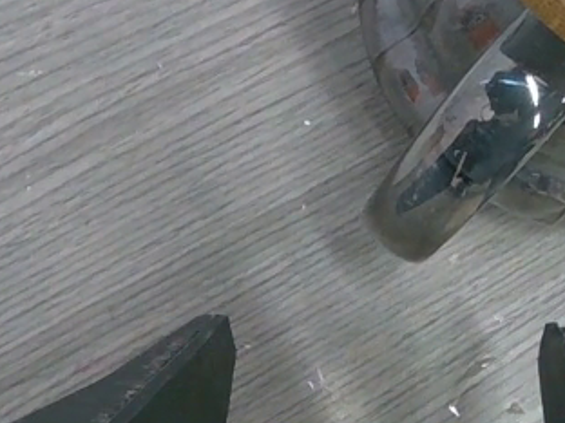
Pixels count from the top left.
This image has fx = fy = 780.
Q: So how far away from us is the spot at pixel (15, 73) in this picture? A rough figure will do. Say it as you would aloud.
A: Eight inches.
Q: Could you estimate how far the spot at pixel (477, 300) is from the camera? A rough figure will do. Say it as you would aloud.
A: Seven inches.
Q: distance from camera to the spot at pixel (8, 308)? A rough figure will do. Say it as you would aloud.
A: Seven inches.
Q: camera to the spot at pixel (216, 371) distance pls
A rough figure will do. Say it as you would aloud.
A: Six inches.
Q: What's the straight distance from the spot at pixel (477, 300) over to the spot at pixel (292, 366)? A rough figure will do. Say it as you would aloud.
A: Two inches.
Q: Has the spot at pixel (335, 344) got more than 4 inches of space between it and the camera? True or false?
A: True.
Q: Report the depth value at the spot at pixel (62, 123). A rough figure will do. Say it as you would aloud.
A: Eight inches.
